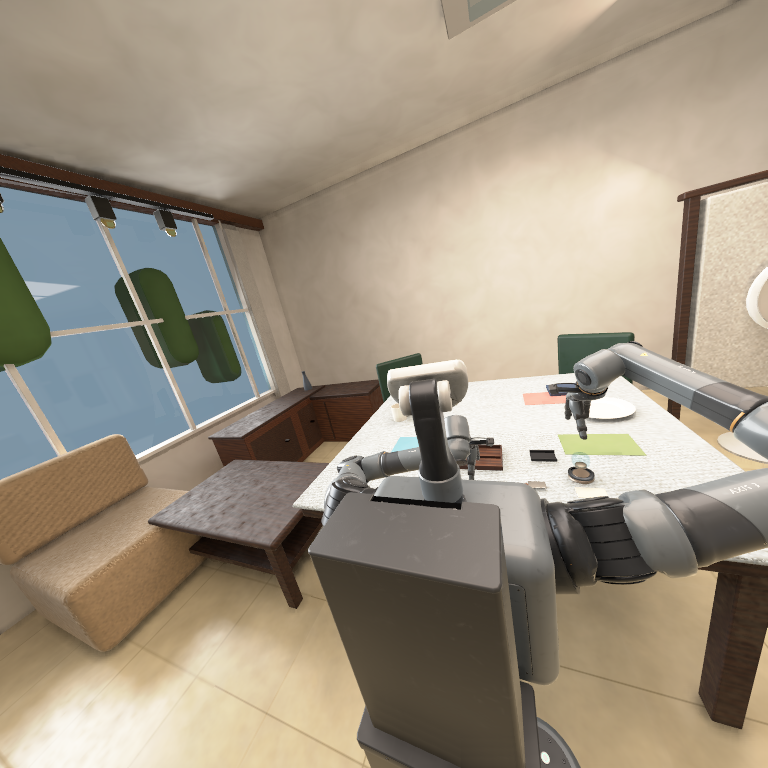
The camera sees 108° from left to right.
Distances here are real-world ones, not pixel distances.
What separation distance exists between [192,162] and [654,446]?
3.747 meters

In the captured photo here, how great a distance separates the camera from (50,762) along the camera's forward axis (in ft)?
3.680

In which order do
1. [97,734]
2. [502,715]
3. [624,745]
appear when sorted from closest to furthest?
1. [502,715]
2. [624,745]
3. [97,734]

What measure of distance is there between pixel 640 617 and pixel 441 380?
1597 millimetres

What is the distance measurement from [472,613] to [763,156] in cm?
407.6

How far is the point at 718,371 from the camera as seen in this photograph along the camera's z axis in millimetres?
1826

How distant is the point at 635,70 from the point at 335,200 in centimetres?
296.5

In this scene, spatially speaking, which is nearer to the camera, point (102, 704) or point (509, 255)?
point (102, 704)

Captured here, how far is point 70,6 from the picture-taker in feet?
3.981

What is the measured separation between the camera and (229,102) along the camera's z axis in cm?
189.0

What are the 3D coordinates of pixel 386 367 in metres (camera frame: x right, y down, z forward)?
(0.025, -0.166, 2.766)

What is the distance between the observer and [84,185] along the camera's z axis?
7.290 ft

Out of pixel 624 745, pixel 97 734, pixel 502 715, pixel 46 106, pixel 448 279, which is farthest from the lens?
pixel 448 279

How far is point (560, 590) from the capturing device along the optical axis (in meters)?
0.376

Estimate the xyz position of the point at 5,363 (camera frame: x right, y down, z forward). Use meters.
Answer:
(-2.511, -0.136, 1.819)

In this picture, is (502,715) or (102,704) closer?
(502,715)

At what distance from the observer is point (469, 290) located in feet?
10.731

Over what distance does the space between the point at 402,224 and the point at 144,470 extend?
3713mm

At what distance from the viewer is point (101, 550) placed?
163.1cm

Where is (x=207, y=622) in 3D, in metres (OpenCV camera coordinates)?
(-0.993, 1.342, 1.543)

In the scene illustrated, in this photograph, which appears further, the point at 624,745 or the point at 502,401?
the point at 502,401

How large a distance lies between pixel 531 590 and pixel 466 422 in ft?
1.479

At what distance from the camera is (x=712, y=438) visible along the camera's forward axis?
206.9 centimetres
